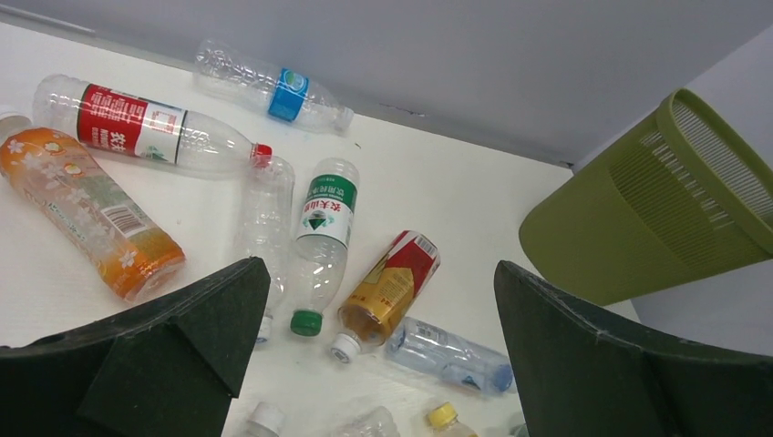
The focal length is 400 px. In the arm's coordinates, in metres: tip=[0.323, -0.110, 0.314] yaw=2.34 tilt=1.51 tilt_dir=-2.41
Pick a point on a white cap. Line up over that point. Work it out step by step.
White cap: pixel (345, 348)
Where the gripper would land: (234, 404)
Offset right in the picture ≈ 0.091 m
Offset up in the picture ≈ 0.055 m
Picture right, in the arm's axes = (cos(yaw), sin(yaw)) = (cos(2.34), sin(2.34)) = (-0.696, 0.718)
Picture up, in the arm's axes = (-sin(yaw), cos(yaw)) = (-0.718, -0.696)
Move = offset right * picture right + offset up * picture up = 0.091 * (-0.696, 0.718) + 0.055 * (-0.718, -0.696) = (-0.103, 0.027) m
Target = tip + move = (0.323, -0.110) + (-0.103, 0.027) = (0.220, -0.083) m
Length of the move = sqrt((-0.103)^2 + 0.027^2) = 0.106 m
Lined up already (within 0.02 m)? 0.106 >= 0.02, so no
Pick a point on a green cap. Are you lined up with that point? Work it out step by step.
Green cap: pixel (307, 319)
Where the gripper would land: (234, 404)
Offset right in the picture ≈ 0.049 m
Offset up in the picture ≈ 0.079 m
Picture right, in the arm's axes = (cos(yaw), sin(yaw)) = (cos(2.34), sin(2.34)) = (-0.696, 0.718)
Picture up, in the arm's axes = (-sin(yaw), cos(yaw)) = (-0.718, -0.696)
Move = offset right * picture right + offset up * picture up = 0.049 * (-0.696, 0.718) + 0.079 * (-0.718, -0.696) = (-0.091, -0.020) m
Target = tip + move = (0.323, -0.110) + (-0.091, -0.020) = (0.232, -0.130) m
Length of the move = sqrt((-0.091)^2 + (-0.020)^2) = 0.093 m
Lined up (within 0.02 m)? 0.093 >= 0.02, so no
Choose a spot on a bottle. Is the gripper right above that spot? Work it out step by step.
Bottle: pixel (52, 172)
Where the gripper would land: (234, 404)
Offset right in the picture ≈ -0.200 m
Offset up in the picture ≈ 0.156 m
Picture right, in the arm's axes = (cos(yaw), sin(yaw)) = (cos(2.34), sin(2.34)) = (-0.696, 0.718)
Picture up, in the arm's axes = (-sin(yaw), cos(yaw)) = (-0.718, -0.696)
Move = offset right * picture right + offset up * picture up = -0.200 * (-0.696, 0.718) + 0.156 * (-0.718, -0.696) = (0.027, -0.252) m
Target = tip + move = (0.323, -0.110) + (0.027, -0.252) = (0.350, -0.362) m
Length of the move = sqrt(0.027^2 + (-0.252)^2) = 0.253 m
Lined up (within 0.02 m)? 0.253 >= 0.02, so no
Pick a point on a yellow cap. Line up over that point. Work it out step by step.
Yellow cap: pixel (444, 414)
Where the gripper would land: (234, 404)
Offset right in the picture ≈ 0.221 m
Offset up in the picture ≈ 0.005 m, ignoring height (the point only appears below the landing spot because of the viewpoint)
Picture right, in the arm's axes = (cos(yaw), sin(yaw)) = (cos(2.34), sin(2.34)) = (-0.696, 0.718)
Picture up, in the arm's axes = (-sin(yaw), cos(yaw)) = (-0.718, -0.696)
Move = offset right * picture right + offset up * picture up = 0.221 * (-0.696, 0.718) + 0.005 * (-0.718, -0.696) = (-0.157, 0.155) m
Target = tip + move = (0.323, -0.110) + (-0.157, 0.155) = (0.166, 0.045) m
Length of the move = sqrt((-0.157)^2 + 0.155^2) = 0.221 m
Lined up already (within 0.02 m)? 0.221 >= 0.02, so no
